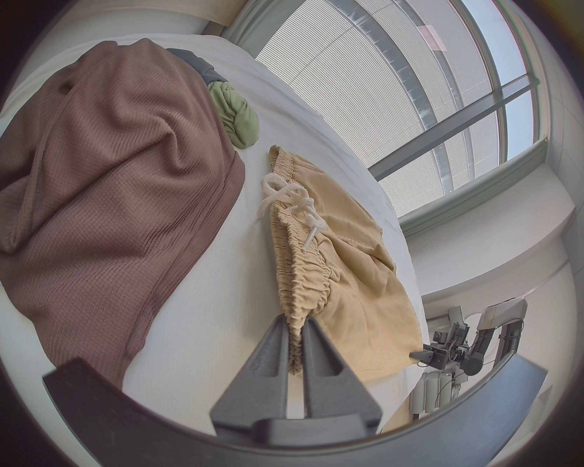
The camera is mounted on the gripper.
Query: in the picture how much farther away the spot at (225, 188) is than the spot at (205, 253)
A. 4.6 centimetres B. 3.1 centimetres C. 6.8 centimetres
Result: B
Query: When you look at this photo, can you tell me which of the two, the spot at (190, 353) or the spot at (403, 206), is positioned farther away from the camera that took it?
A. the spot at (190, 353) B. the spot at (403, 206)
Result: B
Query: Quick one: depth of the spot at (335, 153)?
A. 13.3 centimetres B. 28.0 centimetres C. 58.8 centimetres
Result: C
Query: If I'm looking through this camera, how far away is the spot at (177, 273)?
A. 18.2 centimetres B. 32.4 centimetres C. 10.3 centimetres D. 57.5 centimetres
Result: C
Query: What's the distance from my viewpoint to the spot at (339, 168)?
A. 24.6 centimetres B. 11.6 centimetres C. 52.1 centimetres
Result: C
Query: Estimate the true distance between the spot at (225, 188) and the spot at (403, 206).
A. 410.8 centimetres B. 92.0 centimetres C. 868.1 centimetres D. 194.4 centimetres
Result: D
